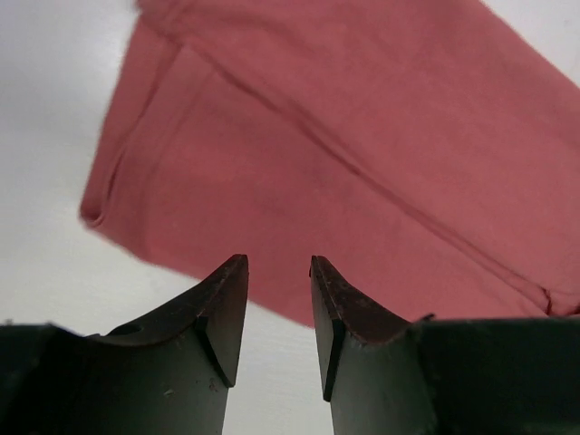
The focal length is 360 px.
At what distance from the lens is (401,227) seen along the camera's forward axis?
25.9 centimetres

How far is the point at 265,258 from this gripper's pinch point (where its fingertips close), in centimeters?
9.9

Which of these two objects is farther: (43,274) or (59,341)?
(43,274)

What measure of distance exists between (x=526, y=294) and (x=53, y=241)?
366 millimetres

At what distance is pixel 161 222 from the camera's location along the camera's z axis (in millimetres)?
227

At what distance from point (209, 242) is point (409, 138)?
0.151m

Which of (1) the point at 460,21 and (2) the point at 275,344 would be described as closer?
(1) the point at 460,21

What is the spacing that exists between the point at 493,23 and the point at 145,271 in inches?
11.05

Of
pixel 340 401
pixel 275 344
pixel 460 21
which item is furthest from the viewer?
pixel 275 344

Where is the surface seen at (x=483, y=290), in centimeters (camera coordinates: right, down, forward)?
(15.8, 5.6, 29.1)

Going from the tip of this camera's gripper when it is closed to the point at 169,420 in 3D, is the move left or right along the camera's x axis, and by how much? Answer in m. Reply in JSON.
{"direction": "left", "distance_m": 0.018}

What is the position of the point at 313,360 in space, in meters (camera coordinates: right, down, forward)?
(0.017, 0.113, 0.290)

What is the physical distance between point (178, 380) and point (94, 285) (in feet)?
0.662

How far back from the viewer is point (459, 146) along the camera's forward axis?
24.6 cm

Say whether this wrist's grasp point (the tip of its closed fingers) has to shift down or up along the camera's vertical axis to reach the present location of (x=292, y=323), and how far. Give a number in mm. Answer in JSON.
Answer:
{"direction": "down", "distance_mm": 63}

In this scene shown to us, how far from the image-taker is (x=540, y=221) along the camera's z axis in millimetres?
280

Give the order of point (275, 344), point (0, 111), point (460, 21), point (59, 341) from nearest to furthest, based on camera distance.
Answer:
point (59, 341) < point (0, 111) < point (460, 21) < point (275, 344)

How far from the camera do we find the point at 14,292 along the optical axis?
22.7 centimetres

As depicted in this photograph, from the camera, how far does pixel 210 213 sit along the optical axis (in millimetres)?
233

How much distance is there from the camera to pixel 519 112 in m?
0.249

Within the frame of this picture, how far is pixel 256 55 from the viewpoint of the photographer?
0.206 meters

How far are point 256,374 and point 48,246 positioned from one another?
0.580 ft

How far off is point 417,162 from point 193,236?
160 mm

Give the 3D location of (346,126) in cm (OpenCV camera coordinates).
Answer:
(3.5, -6.2, 22.8)

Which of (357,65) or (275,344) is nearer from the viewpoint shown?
(357,65)

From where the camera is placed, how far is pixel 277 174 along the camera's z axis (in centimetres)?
23.2

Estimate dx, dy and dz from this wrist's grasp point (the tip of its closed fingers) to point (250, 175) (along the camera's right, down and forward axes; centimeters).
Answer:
(-2.1, -4.7, 8.0)
